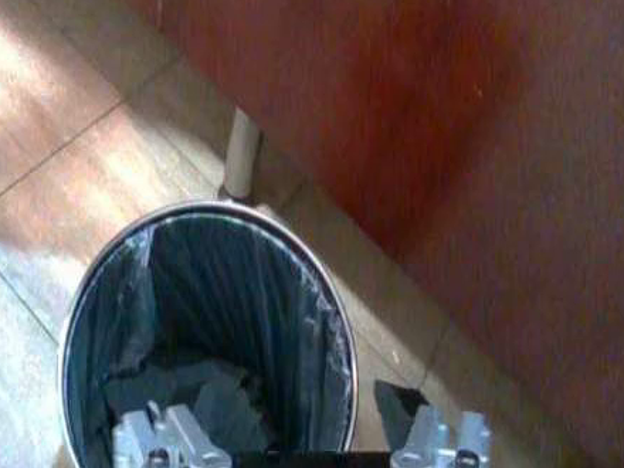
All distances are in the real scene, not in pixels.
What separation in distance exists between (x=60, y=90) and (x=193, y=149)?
252 millimetres

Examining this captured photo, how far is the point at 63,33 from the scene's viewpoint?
853 mm

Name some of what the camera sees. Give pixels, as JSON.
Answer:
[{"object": "trash bin", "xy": [206, 345]}]

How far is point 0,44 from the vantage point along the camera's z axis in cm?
80.0

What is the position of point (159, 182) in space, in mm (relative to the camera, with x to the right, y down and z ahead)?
(-260, -66, 770)

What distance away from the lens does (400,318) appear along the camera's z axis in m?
0.755

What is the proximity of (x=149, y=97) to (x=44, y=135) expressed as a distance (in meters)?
0.190

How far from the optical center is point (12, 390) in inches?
22.24

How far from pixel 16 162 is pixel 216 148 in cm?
33.0

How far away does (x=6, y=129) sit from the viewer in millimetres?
729

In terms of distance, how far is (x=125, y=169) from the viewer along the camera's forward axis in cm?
76.3

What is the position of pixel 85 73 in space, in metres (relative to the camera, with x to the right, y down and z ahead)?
(-0.419, -0.224, 0.828)

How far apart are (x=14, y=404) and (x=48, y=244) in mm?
187

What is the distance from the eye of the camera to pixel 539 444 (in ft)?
2.370

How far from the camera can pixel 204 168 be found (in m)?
0.812
